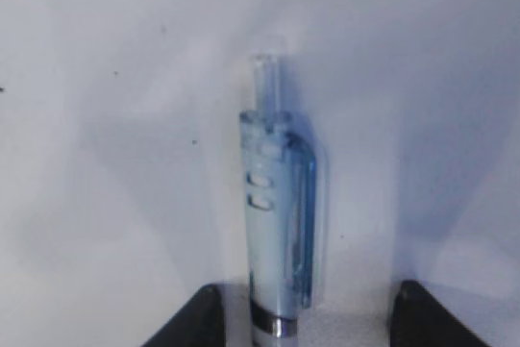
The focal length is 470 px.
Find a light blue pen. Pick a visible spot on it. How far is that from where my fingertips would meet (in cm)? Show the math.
Where the fingertips would meet: at (305, 297), depth: about 12.1 cm
Light blue pen: at (279, 159), depth: about 9.6 cm
Forward = object depth - fingertip depth = 9.6 - 12.1 = -2.5 cm
Right of the fingertips: about -0.5 cm
Down from the fingertips: about -3.4 cm
Straight-line distance = sqrt(forward^2 + right^2 + down^2) = sqrt((-2.5)^2 + (-0.5)^2 + (-3.4)^2) = 4.2 cm
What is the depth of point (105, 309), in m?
0.12
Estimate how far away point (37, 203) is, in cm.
11.1
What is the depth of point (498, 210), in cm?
10.8
